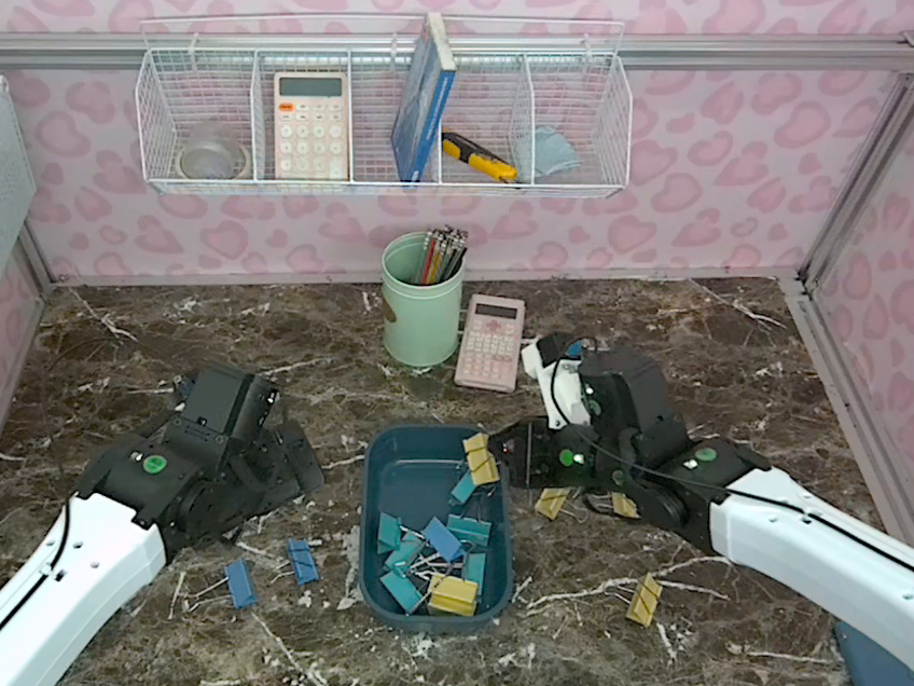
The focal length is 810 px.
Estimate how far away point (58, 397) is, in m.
1.106
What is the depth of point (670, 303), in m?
1.206
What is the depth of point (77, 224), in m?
1.194
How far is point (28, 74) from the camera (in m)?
1.014
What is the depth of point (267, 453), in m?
0.717
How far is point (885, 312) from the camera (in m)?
1.120
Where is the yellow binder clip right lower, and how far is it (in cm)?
(645, 602), 89.2 cm
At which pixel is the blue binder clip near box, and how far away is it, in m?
(300, 552), 0.940 m
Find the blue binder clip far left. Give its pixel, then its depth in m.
(241, 573), 0.921 m
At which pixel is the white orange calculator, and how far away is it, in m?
(309, 108), 0.954 m
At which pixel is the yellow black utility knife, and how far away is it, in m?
(460, 146), 0.998 m
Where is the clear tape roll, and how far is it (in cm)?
(197, 161), 98.7 cm
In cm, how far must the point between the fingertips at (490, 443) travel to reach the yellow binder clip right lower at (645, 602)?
25.7
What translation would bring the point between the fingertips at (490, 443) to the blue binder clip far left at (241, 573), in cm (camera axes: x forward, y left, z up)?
7.4, 27.5, -15.7
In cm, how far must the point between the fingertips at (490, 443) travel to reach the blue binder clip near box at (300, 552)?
26.9
